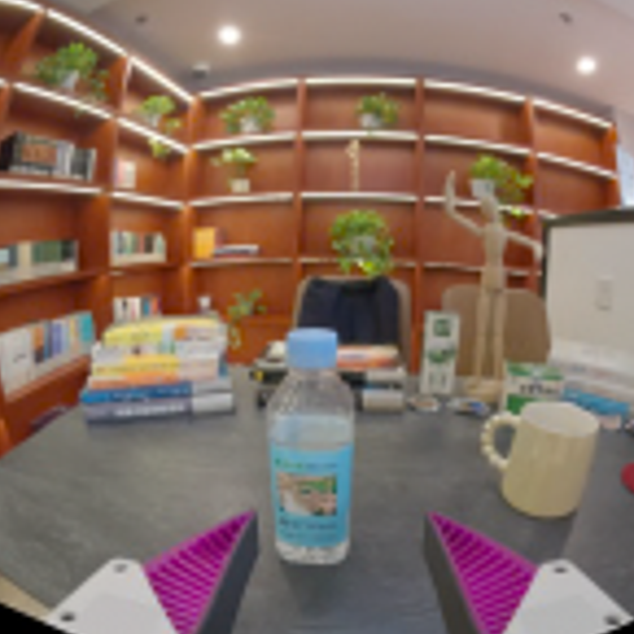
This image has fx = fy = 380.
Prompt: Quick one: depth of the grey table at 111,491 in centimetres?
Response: 31

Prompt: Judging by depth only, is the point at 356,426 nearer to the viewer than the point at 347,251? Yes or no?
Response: yes

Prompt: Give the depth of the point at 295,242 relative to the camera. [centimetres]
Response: 253

